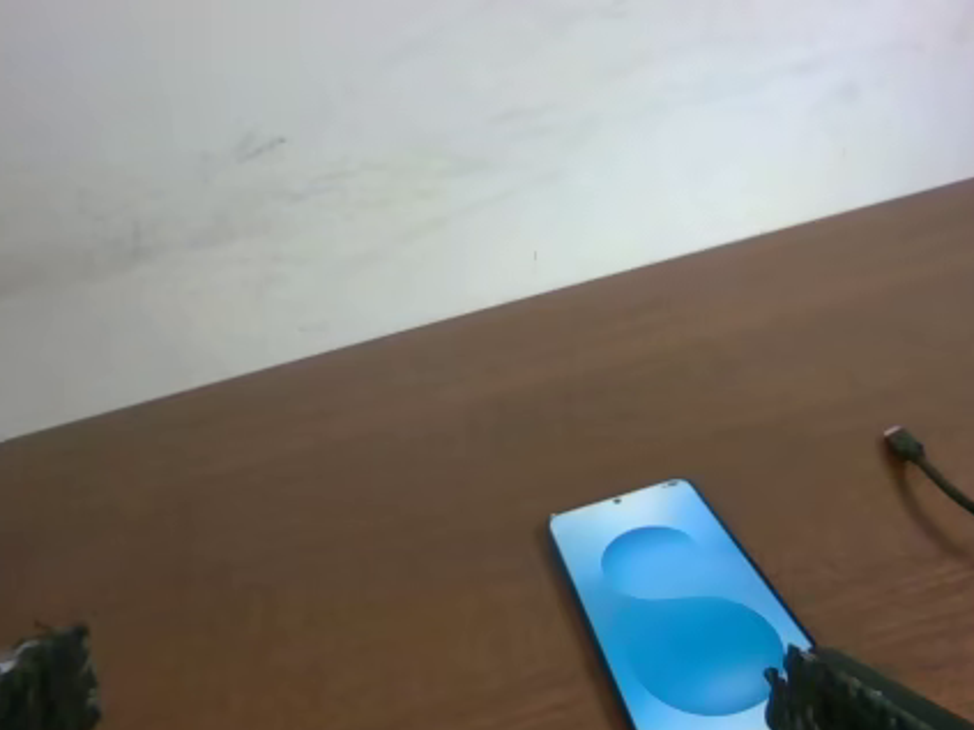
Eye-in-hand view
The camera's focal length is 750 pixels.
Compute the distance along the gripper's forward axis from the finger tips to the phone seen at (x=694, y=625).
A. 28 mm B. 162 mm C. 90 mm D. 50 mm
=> B.
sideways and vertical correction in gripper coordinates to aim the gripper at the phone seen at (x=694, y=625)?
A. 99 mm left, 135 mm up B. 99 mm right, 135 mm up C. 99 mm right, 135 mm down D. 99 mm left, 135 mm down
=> C.
